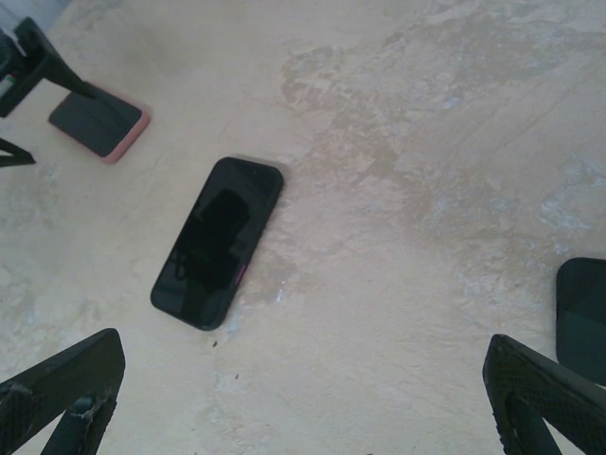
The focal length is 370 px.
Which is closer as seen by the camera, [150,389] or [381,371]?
[381,371]

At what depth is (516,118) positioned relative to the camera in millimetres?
293

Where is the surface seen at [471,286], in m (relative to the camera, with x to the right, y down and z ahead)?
(0.117, 0.042, 0.255)

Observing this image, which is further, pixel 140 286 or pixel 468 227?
pixel 140 286

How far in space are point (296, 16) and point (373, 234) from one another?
280 mm

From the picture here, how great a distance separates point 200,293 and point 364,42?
0.947ft

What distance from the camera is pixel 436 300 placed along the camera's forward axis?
258 millimetres

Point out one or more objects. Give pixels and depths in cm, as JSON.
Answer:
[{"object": "dark slab", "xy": [582, 318], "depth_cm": 22.2}]

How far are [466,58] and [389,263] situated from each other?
20.0 cm

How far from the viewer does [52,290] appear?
369 millimetres

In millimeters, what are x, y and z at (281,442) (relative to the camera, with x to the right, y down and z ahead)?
(-13, 148, 252)

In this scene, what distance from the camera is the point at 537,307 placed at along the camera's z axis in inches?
9.38

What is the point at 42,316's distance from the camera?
360 mm

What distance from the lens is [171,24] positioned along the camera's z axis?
19.21 inches

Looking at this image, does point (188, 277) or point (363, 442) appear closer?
point (363, 442)

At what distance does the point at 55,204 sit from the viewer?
1.371ft

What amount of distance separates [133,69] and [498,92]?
0.421m

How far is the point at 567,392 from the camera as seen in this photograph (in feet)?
0.212
